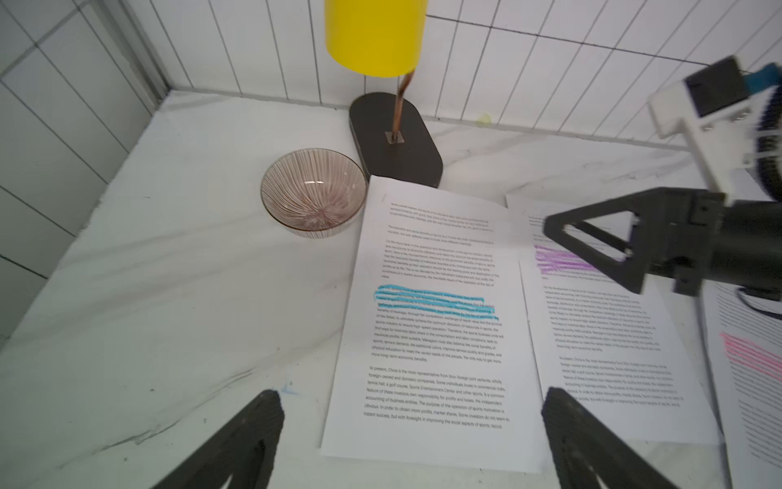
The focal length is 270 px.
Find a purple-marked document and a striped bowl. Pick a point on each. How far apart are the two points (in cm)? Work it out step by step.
Purple-marked document: pixel (607, 343), depth ≈ 33.5 cm
Striped bowl: pixel (313, 186), depth ≈ 34.6 cm
Offset in the image plane ≈ 40.5 cm
Depth offset = 34.6 − 33.5 = 1.1 cm
Distance = √(offset in the image plane² + depth offset²) = √(40.5² + 1.1²) = 40.5 cm
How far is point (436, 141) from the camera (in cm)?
46.5
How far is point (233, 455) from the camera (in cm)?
7.2
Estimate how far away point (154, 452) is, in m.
0.222
